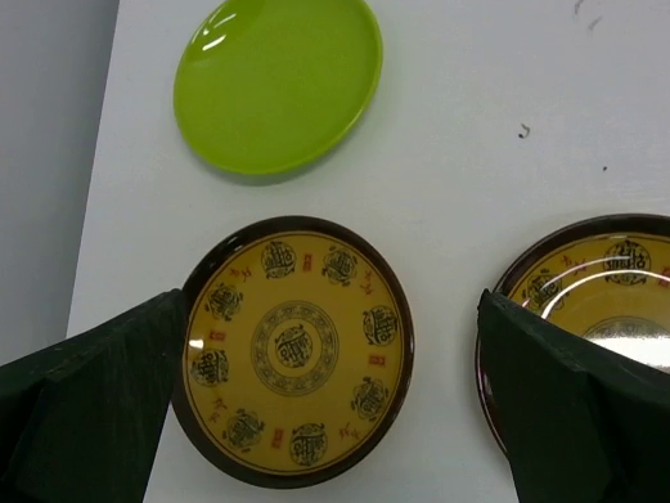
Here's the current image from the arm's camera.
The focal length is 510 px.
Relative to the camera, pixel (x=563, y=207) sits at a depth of 273 millimetres.
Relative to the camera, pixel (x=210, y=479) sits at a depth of 298 millimetres.
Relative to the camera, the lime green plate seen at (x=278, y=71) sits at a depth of 349 millimetres.
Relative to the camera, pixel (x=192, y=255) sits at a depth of 340 millimetres.
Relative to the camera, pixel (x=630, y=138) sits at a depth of 271 millimetres.
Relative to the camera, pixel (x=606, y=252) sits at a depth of 255 millimetres.
